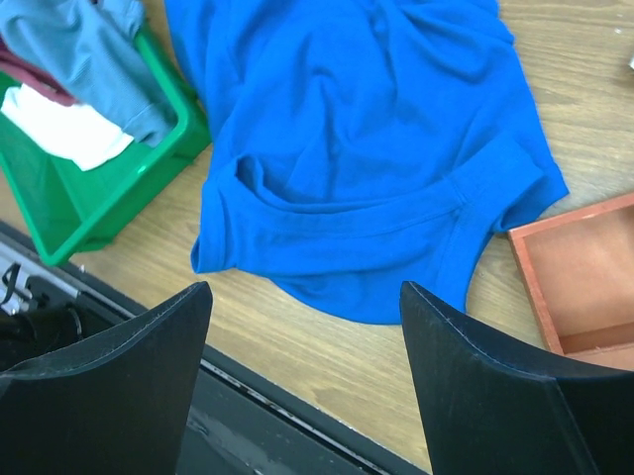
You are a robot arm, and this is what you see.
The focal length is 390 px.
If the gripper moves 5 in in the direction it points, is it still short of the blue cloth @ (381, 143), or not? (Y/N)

Y.

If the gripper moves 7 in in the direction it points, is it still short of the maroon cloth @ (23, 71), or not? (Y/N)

Y.

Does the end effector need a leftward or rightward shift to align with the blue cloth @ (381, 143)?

Right, no doubt.

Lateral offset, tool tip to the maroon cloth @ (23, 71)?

About 12.0 in left, I think.

